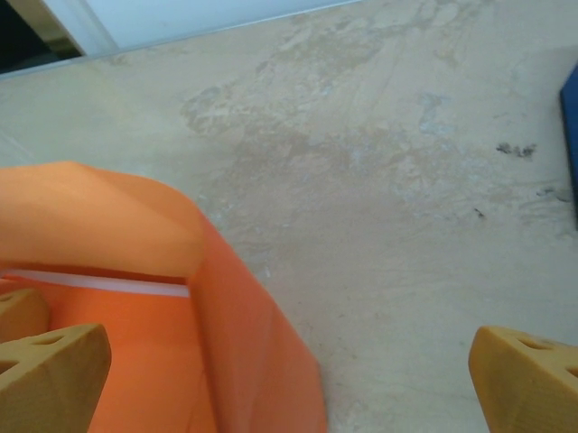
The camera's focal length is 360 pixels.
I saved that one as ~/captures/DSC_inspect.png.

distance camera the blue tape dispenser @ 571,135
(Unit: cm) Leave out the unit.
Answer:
29.7
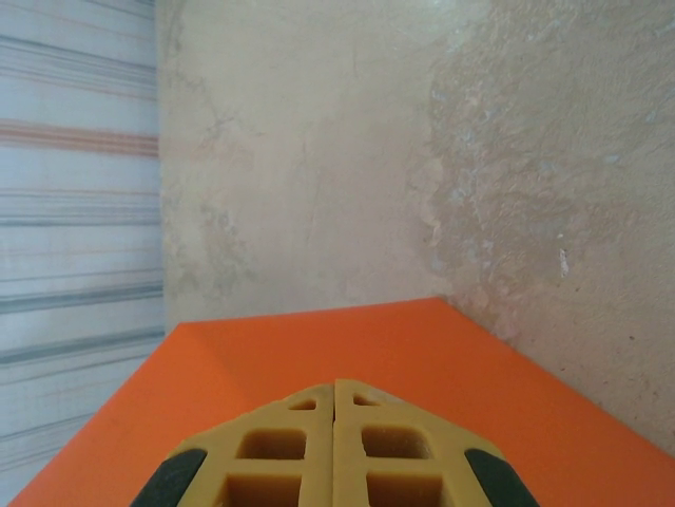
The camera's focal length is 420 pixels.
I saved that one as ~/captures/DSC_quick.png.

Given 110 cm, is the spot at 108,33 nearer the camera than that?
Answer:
Yep.
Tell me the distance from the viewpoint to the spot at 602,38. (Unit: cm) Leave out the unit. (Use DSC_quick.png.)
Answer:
16.8
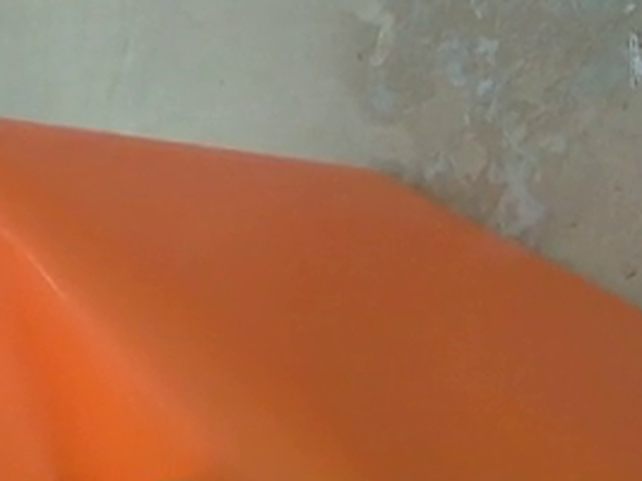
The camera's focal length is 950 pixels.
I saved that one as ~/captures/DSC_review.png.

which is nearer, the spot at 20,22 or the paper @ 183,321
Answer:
paper @ 183,321
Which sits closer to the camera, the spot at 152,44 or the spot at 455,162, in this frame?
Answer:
spot at 455,162
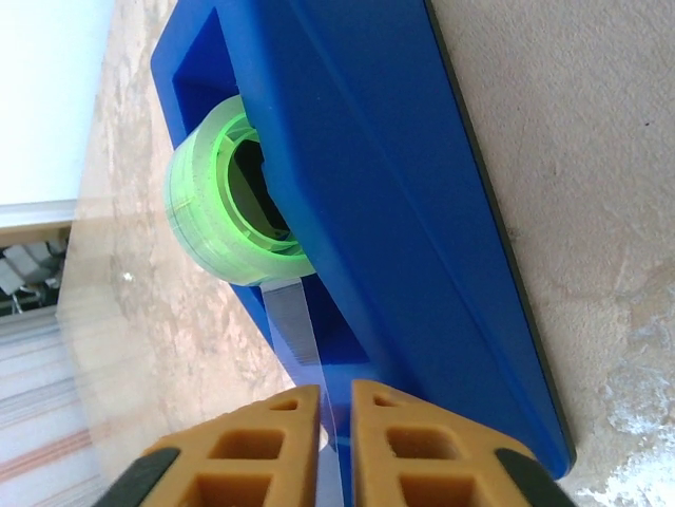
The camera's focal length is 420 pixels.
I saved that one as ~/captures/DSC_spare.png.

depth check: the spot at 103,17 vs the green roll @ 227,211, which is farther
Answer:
spot at 103,17
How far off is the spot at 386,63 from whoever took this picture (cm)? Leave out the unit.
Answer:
10.2
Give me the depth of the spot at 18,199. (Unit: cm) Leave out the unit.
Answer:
59.3
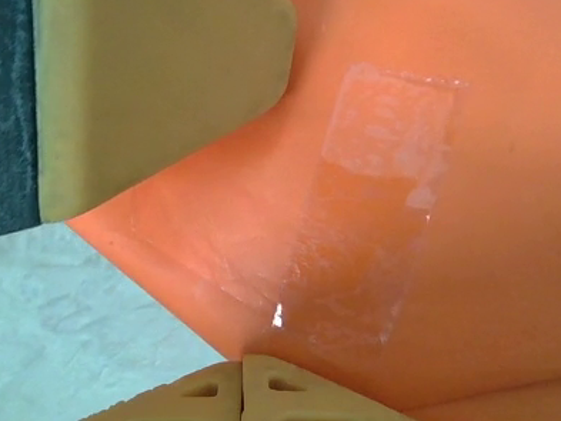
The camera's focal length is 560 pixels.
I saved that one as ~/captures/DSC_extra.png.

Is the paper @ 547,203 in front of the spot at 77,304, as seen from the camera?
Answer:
Yep.
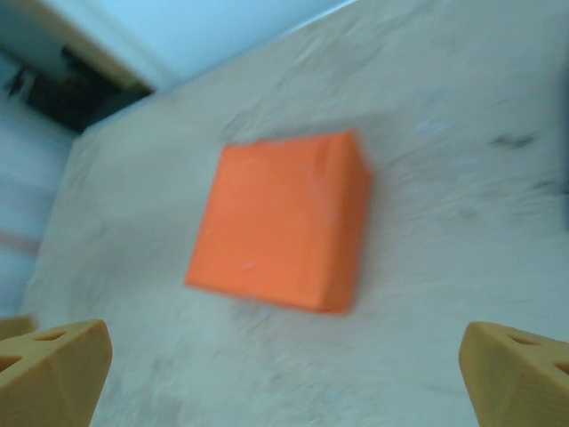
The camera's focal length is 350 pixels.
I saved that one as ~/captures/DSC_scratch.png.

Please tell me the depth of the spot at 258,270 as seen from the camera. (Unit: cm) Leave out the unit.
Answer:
29.5
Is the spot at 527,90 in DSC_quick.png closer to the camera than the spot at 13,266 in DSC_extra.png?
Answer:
Yep.
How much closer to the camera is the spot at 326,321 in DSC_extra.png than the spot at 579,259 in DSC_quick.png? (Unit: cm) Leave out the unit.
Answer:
9.4
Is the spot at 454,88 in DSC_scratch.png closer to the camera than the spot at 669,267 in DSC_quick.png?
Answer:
Nope.
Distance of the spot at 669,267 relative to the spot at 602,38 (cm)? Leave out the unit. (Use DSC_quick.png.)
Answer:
9.5
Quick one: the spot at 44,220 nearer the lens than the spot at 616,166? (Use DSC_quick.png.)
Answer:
Nope.
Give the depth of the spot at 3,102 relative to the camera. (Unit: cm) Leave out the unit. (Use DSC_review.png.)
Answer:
40.1
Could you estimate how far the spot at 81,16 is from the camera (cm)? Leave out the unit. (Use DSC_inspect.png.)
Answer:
56.5
